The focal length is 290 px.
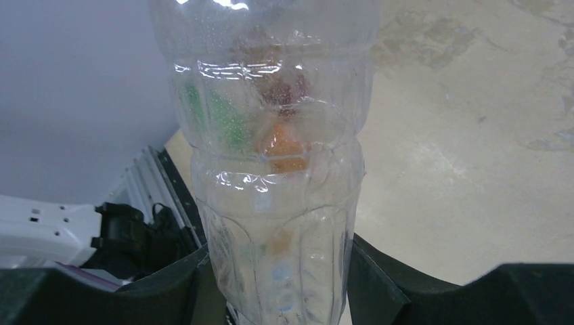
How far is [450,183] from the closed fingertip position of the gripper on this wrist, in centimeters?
26.5

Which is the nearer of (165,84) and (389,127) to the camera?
(389,127)

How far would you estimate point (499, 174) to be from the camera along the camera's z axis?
0.315 meters

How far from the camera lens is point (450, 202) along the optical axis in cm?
32.8

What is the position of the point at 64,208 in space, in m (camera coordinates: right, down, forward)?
(-0.281, 0.053, 0.358)

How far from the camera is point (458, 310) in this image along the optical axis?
4.6 cm

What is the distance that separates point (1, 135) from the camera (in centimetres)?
51.3

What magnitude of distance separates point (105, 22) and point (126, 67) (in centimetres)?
8.2

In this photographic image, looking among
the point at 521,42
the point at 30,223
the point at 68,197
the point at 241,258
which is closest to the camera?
the point at 241,258

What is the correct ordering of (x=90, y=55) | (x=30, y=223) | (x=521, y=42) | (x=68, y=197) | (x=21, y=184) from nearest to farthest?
(x=30, y=223) → (x=521, y=42) → (x=90, y=55) → (x=21, y=184) → (x=68, y=197)

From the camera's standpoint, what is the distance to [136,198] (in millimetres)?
626

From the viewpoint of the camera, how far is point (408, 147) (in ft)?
1.243

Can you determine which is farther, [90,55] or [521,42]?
[90,55]

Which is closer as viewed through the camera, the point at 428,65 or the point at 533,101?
the point at 533,101

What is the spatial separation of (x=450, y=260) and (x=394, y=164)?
128 millimetres

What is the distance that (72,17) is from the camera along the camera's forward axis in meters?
0.476

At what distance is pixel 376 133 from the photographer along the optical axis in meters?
0.410

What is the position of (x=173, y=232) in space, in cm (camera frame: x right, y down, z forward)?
(-20.8, 11.7, 51.4)

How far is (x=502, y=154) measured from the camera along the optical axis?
0.322 metres

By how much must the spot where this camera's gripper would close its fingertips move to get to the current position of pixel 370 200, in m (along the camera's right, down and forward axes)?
(0.102, 0.007, 0.229)

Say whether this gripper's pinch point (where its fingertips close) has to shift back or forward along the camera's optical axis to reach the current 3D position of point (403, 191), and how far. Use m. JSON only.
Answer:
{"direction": "forward", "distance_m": 0.213}

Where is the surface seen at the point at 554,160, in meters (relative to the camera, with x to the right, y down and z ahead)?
(0.268, -0.005, 0.297)

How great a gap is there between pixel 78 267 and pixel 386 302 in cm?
42.8

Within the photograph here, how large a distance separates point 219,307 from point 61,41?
583mm

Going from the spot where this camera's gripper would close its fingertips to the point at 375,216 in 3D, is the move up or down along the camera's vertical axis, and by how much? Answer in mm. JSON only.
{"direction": "down", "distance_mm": 26}

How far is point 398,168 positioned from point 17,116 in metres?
0.638

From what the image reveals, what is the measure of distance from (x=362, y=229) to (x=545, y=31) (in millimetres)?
328
